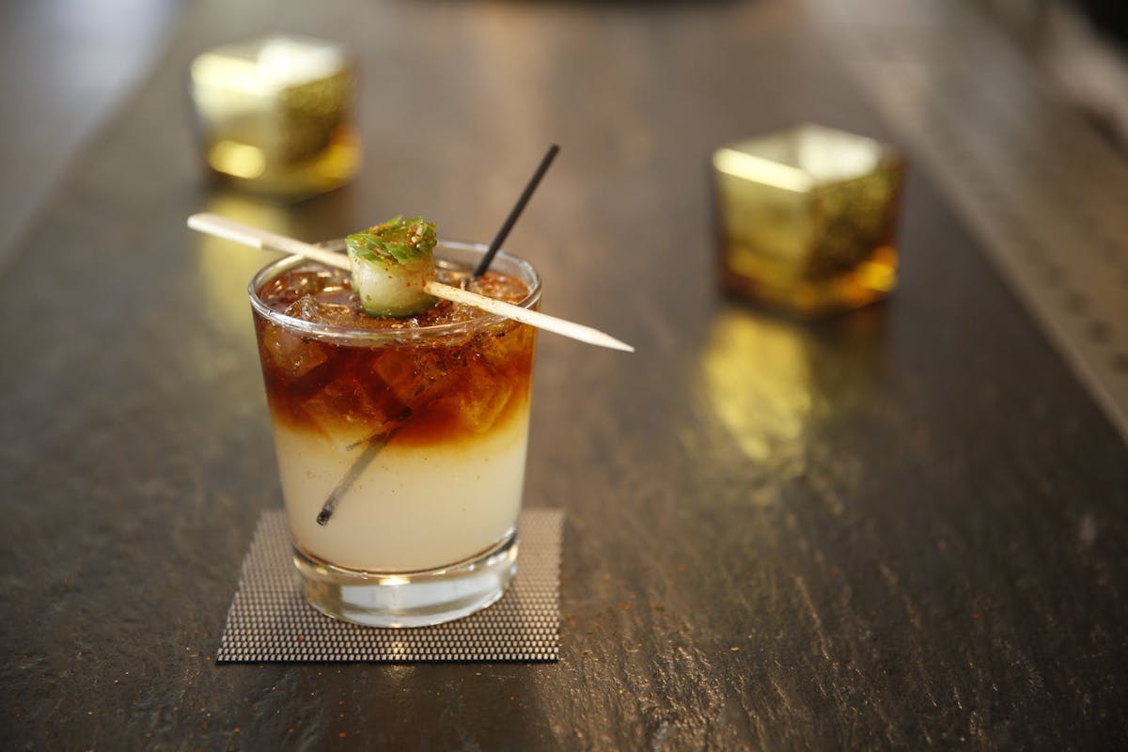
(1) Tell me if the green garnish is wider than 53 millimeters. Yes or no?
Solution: no
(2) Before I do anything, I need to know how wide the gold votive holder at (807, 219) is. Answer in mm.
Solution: Just about 79 millimeters.
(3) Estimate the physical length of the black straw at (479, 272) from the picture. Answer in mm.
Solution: It's about 124 millimeters long.
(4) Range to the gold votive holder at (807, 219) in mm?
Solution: 791 millimeters or so.
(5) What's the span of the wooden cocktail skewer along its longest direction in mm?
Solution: Looks like 130 millimeters.
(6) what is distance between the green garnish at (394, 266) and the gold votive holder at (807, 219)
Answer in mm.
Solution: The distance is about 308 millimeters.
